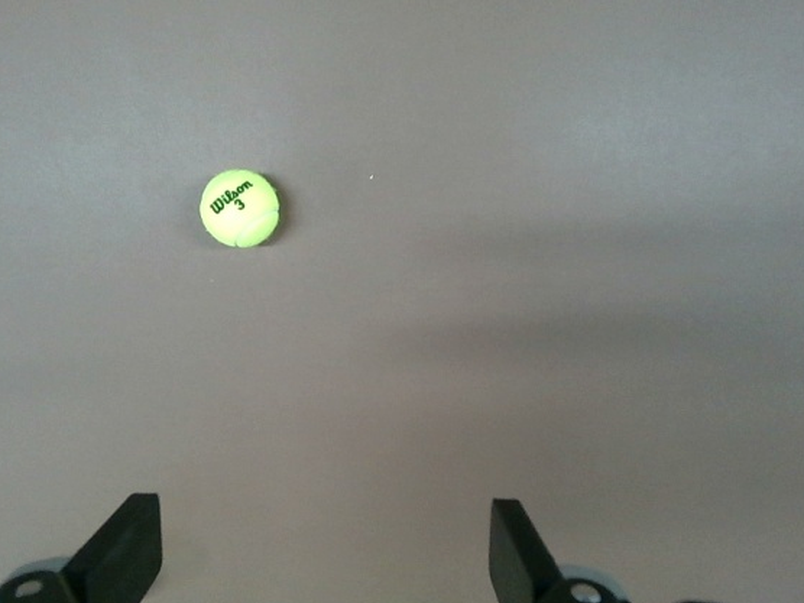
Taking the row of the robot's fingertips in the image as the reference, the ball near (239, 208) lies above it.
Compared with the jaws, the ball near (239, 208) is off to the left.
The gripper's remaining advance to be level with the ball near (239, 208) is 32.1 centimetres.
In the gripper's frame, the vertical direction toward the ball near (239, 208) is up.
